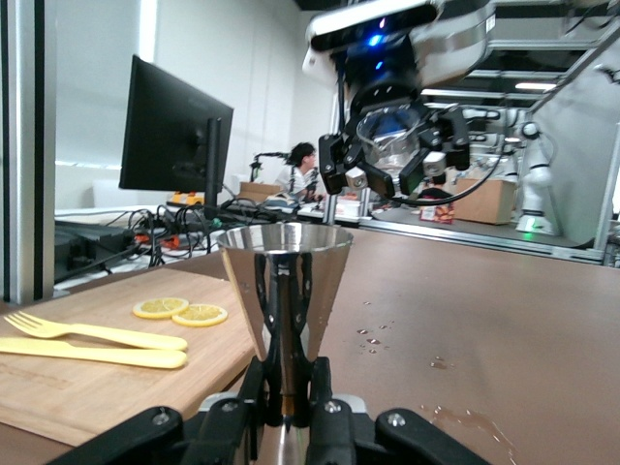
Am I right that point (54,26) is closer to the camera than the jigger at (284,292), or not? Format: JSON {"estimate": false}
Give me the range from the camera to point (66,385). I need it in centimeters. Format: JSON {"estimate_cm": 26.1}
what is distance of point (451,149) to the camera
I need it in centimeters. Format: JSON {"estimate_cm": 35.3}
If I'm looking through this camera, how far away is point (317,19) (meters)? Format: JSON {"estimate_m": 0.328}
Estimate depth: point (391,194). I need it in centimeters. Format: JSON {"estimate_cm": 35.9}
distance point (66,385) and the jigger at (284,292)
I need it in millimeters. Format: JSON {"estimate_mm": 239}
